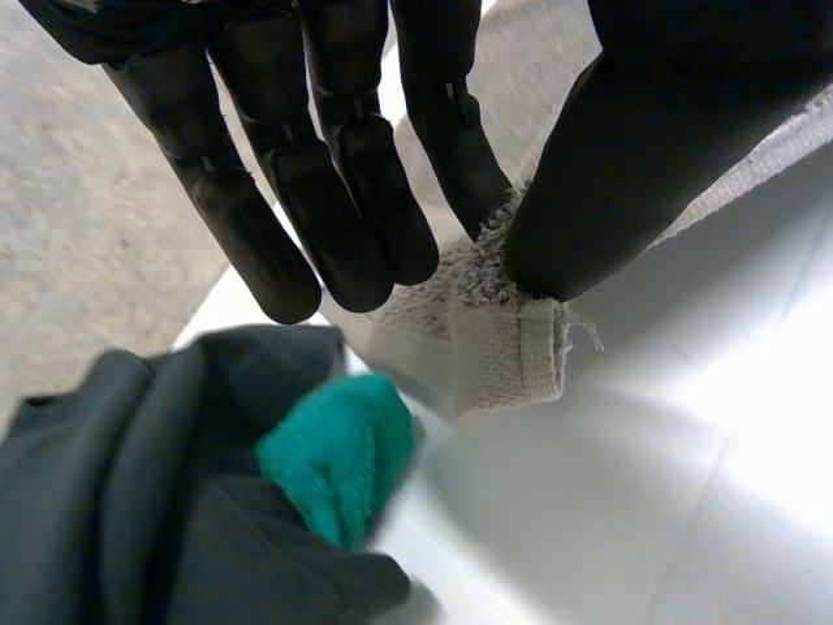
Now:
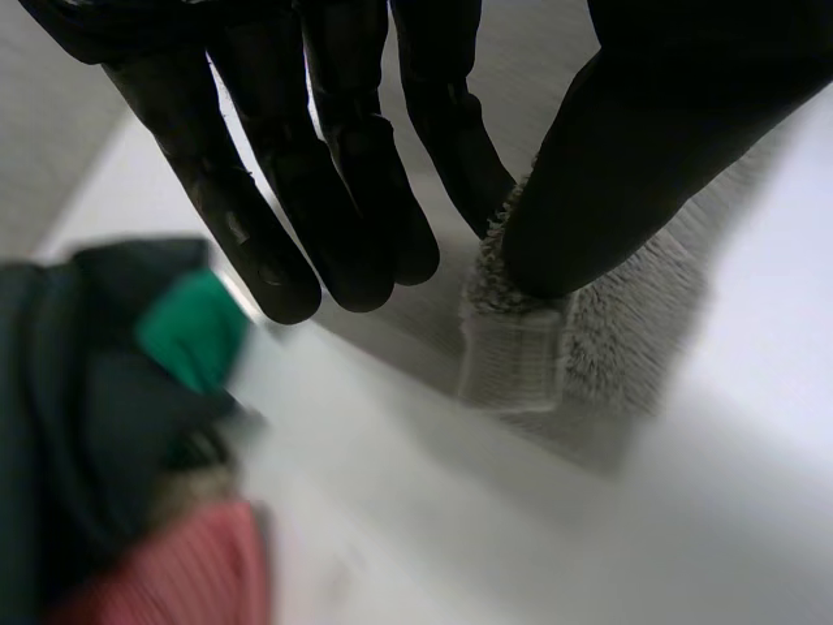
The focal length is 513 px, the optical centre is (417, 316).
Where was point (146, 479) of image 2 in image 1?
out of view
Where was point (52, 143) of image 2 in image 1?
[190, 244]
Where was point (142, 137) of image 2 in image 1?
hidden
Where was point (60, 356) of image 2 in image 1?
[153, 480]
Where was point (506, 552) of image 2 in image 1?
out of view
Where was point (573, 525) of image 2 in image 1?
out of view
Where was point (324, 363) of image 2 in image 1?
[538, 510]
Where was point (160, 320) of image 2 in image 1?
[292, 431]
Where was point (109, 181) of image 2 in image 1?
[239, 279]
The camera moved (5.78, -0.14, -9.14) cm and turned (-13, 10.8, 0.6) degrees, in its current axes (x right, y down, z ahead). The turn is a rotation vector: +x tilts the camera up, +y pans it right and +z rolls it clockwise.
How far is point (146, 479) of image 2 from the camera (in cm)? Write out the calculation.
In image 1: out of view, so can't triangulate
Depth ≈ 23.2 cm
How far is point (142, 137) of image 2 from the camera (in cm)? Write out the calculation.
In image 1: hidden, so can't triangulate
Depth ≈ 55.1 cm
